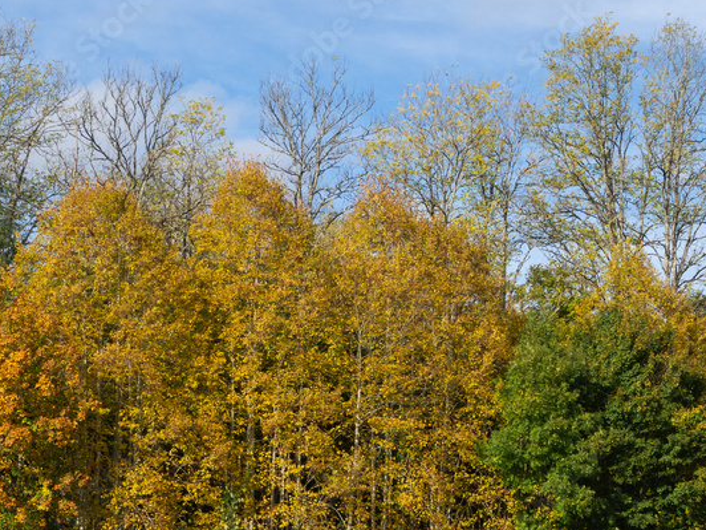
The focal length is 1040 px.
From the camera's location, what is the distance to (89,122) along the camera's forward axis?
181 feet

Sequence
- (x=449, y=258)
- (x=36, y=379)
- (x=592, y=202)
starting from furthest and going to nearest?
(x=592, y=202) → (x=449, y=258) → (x=36, y=379)

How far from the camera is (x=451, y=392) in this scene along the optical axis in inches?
1373

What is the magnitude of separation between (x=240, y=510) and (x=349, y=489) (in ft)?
11.8

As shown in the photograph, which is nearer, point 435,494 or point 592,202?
point 435,494

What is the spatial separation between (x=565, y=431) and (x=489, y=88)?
2038cm

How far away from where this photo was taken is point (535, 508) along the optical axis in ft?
107

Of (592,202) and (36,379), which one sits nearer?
(36,379)

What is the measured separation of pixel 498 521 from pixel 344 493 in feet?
17.0

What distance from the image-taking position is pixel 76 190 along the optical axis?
3295 centimetres

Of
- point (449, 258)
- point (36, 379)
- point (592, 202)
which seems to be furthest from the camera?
point (592, 202)

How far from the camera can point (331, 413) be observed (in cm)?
3258

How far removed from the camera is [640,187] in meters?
45.5

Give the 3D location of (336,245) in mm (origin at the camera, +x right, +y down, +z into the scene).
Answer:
(-548, -663, 36061)

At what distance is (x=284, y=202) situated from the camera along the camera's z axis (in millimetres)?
34456

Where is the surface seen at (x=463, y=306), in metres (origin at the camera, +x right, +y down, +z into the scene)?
(3.89, 1.45, 36.25)

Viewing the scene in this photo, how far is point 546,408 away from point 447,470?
442 cm

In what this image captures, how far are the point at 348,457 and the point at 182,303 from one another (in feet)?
23.4

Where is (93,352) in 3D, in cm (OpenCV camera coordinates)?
(-782, 268, 3195)

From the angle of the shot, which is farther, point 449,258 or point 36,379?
point 449,258

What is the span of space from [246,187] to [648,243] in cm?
2043

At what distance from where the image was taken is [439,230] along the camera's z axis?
120 feet

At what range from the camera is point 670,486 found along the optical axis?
32.5 meters
